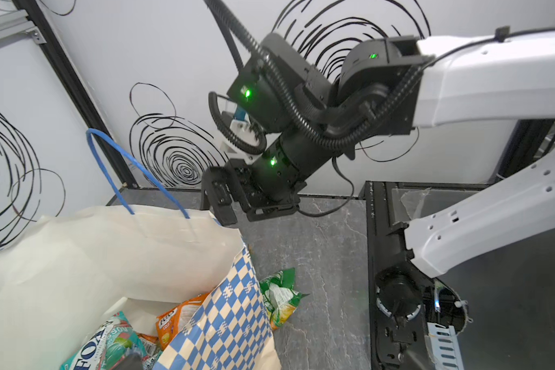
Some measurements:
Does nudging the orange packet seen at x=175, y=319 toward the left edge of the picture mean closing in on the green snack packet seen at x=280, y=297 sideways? no
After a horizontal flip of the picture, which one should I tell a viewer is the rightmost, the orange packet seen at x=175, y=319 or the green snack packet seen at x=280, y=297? the orange packet
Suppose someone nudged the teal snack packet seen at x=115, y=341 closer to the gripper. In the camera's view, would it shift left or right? right
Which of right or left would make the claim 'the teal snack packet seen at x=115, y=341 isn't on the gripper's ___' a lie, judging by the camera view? left
